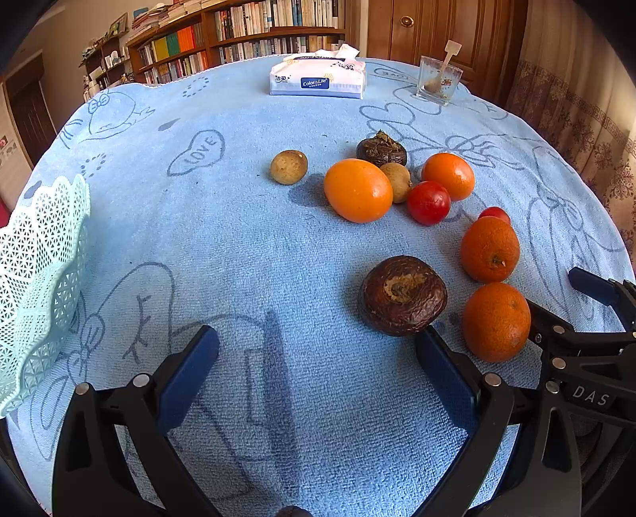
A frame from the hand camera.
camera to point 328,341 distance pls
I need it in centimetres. Approx. 10.8 centimetres
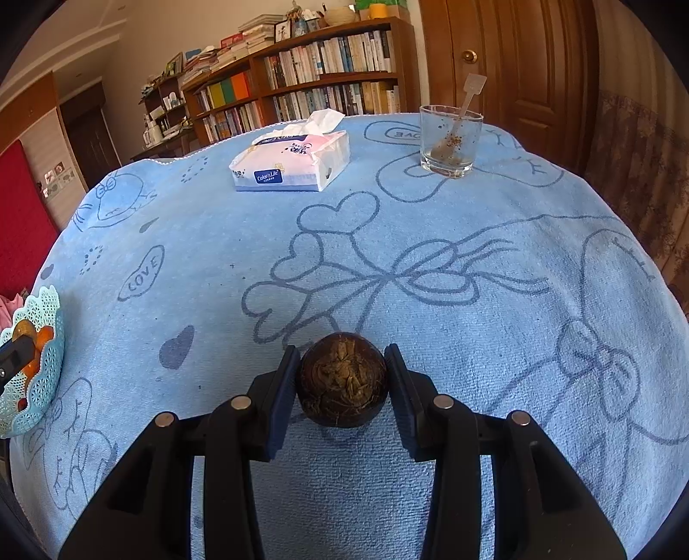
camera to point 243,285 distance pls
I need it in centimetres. Approx. 19.1 centimetres
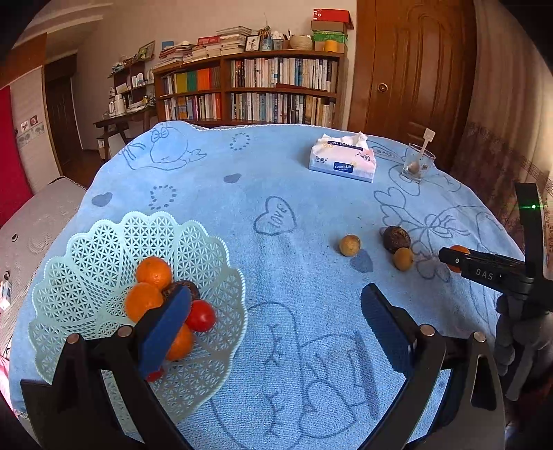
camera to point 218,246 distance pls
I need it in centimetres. Approx. 19.0 centimetres
